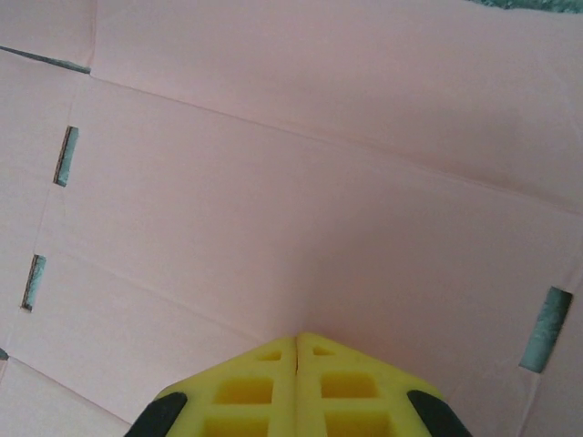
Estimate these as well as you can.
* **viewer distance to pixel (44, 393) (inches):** 4.8
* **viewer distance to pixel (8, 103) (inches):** 5.0
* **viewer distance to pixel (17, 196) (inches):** 4.9
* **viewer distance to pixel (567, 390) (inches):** 3.2
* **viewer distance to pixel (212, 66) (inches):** 4.1
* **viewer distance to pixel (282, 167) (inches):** 3.9
